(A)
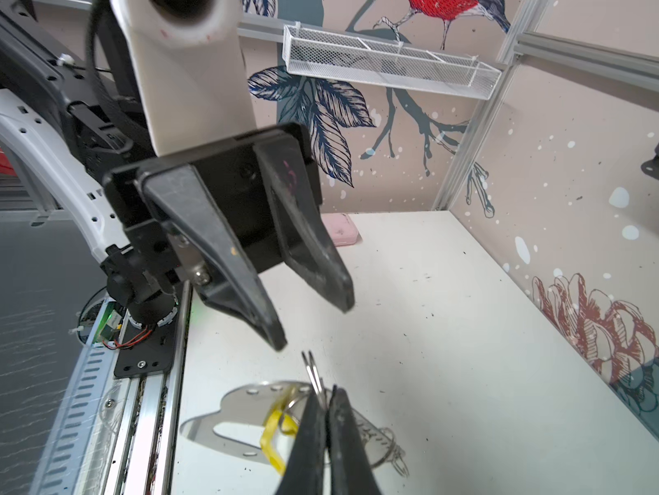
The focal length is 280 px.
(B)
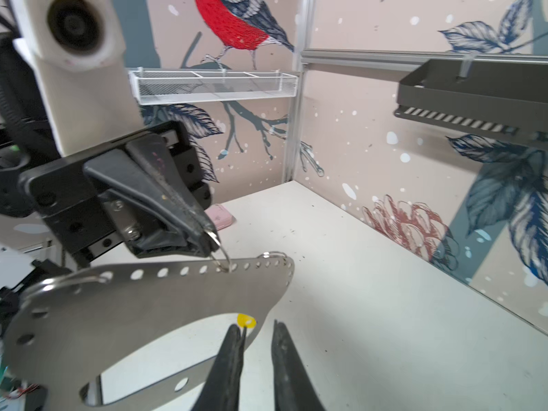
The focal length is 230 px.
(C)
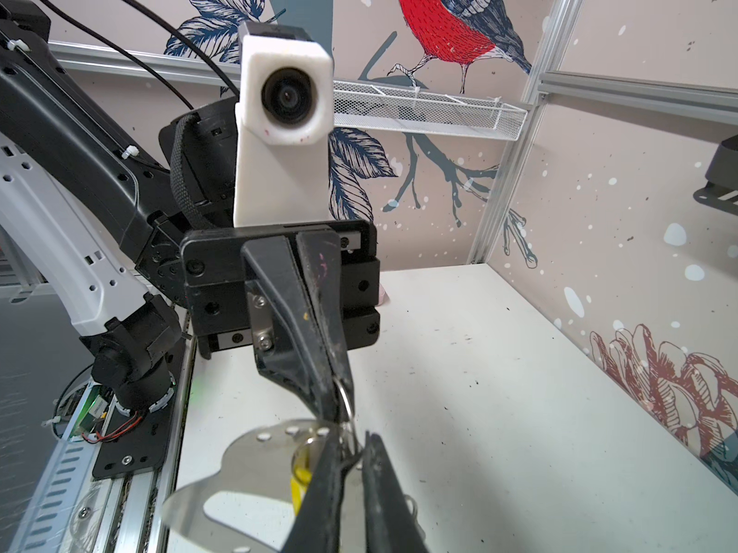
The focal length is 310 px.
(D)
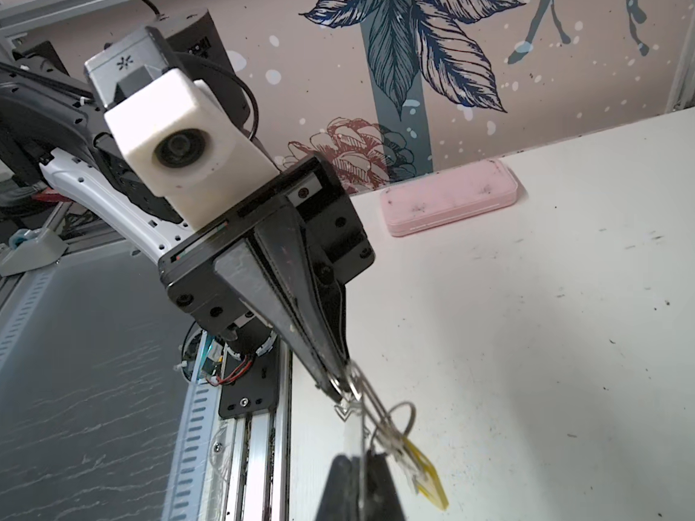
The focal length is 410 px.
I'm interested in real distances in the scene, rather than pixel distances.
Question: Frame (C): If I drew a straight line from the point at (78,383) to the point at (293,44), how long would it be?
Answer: 54.0 cm.

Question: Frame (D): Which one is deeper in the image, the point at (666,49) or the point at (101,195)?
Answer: The point at (666,49).

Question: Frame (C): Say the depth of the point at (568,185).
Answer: 68.4 cm.

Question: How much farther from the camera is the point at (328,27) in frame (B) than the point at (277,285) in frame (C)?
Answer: 58.0 cm.

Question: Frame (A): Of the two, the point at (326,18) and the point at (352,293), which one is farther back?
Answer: The point at (326,18).

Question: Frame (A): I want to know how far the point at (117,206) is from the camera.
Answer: 12.2 cm.

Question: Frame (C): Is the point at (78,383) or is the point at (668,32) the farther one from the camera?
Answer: The point at (668,32).

